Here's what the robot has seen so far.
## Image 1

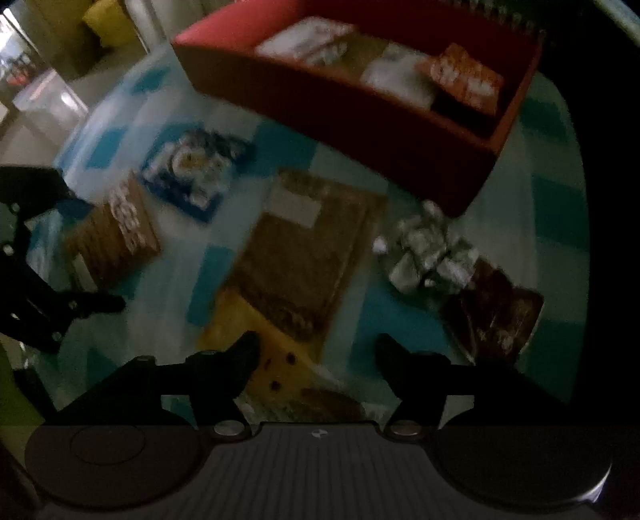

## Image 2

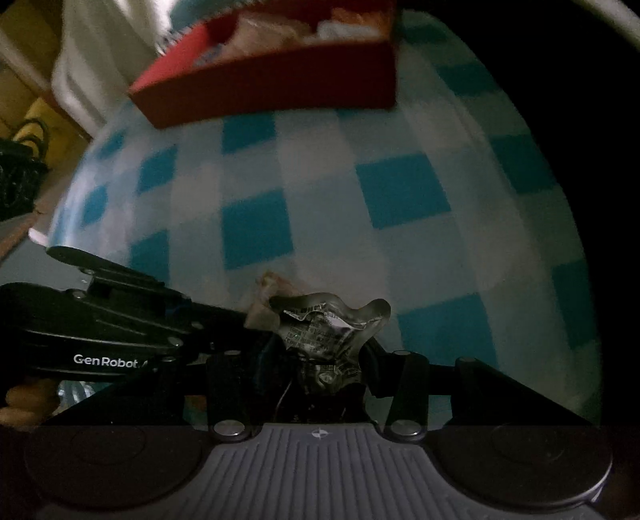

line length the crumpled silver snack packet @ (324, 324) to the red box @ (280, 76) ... 205 millimetres
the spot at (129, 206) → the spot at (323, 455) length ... 300 millimetres
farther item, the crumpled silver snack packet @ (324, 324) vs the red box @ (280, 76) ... the red box
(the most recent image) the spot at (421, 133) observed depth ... 201 millimetres
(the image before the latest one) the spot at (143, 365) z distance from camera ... 80 millimetres
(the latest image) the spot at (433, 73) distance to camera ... 223 millimetres
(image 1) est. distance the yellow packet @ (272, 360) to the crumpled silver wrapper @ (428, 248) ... 108 millimetres
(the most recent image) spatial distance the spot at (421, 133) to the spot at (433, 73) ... 93 millimetres
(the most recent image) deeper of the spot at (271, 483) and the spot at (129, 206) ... the spot at (129, 206)
